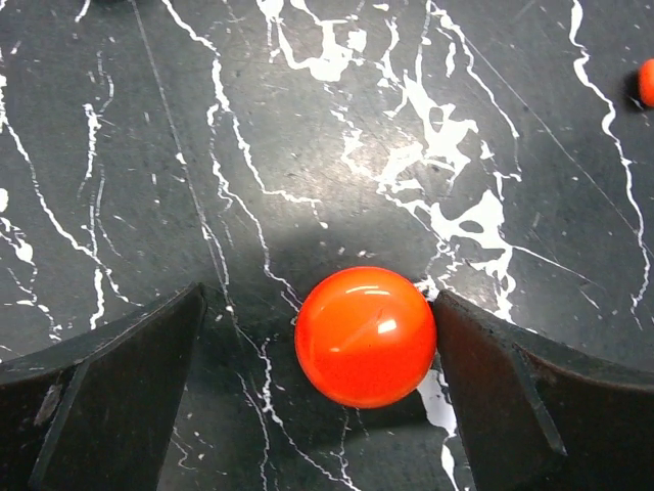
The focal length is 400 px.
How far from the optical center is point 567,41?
0.15 meters

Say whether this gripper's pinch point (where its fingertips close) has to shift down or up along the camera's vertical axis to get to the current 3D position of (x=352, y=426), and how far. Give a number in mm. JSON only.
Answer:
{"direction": "down", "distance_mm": 50}

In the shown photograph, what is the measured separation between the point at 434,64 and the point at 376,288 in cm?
8.7

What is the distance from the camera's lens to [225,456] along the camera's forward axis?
0.15 metres

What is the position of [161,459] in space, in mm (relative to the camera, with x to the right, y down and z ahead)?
(-47, 63, 117)

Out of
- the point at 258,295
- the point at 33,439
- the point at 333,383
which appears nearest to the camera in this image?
the point at 33,439

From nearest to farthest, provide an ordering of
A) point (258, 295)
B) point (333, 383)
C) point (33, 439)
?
point (33, 439), point (333, 383), point (258, 295)

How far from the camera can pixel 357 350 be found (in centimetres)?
12.9

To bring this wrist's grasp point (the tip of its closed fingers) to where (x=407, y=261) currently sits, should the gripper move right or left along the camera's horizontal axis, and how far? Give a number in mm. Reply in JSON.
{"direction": "right", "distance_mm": 35}

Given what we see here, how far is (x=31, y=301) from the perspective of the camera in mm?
151

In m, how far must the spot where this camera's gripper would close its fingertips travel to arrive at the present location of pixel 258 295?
0.02

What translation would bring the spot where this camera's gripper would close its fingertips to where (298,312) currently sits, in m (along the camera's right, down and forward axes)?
(-0.006, 0.006, 0.003)

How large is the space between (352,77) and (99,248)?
0.12 metres

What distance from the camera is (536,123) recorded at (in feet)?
0.50

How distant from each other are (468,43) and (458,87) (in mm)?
17

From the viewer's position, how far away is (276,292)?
152mm

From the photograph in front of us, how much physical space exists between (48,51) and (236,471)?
17.4cm

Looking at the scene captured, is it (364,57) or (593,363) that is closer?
(593,363)

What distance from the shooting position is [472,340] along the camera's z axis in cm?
10.7

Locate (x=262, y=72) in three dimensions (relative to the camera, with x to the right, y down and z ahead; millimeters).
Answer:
(-21, -65, 148)

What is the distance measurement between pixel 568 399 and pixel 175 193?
0.443ft

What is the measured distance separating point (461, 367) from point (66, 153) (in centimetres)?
15.7

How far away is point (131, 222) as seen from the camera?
0.492 feet

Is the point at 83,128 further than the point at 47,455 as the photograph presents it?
Yes

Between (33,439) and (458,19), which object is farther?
(458,19)

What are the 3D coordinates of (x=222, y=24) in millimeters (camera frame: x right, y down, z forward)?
(-36, -83, 147)

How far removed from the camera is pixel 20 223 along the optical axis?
0.15 meters
